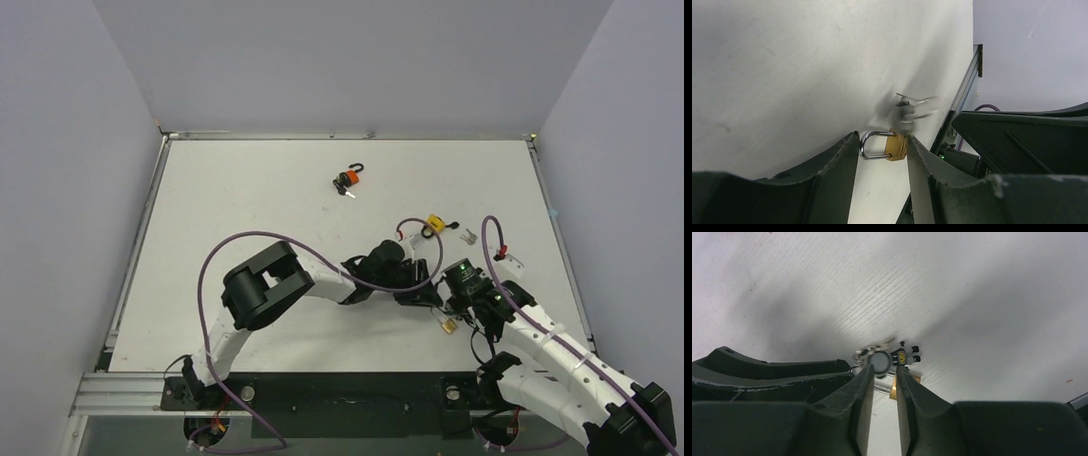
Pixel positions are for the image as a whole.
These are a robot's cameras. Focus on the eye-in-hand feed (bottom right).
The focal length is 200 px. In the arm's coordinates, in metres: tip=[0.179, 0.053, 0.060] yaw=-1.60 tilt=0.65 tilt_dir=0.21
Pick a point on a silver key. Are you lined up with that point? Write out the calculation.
Silver key: at (880, 361)
Spot straight below the gripper: (896, 346)
Gap right in the image ≈ -0.016 m
Gap up in the image ≈ -0.013 m
Image right, in the arm's axes = (cos(yaw), sin(yaw)) = (cos(-1.60), sin(-1.60)) = (-0.029, -1.000)
Image up, in the arm's axes = (-sin(yaw), cos(yaw)) = (1.000, -0.029)
Move = gap right × image right + gap up × image up = -0.016 × (-0.029, -1.000) + (-0.013) × (1.000, -0.029) = (-0.013, 0.016) m
New position = tip + move = (0.179, 0.053) + (-0.013, 0.016) = (0.166, 0.069) m
Distance to move = √((-0.013)² + 0.016²) = 0.021 m
Lined up (within 0.02 m)? 0.021 ≥ 0.02, so no
